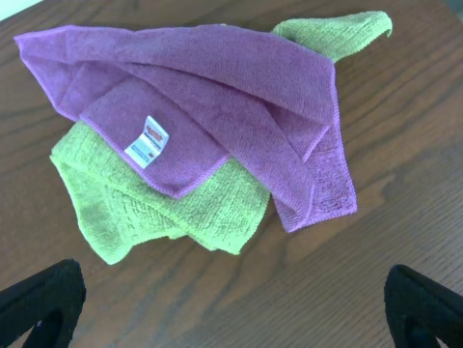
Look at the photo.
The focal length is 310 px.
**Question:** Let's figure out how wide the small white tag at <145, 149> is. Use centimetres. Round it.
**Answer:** 2 cm

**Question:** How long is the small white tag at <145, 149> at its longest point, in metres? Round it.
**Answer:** 0.03 m

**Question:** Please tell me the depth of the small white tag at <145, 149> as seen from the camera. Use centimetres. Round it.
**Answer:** 23 cm

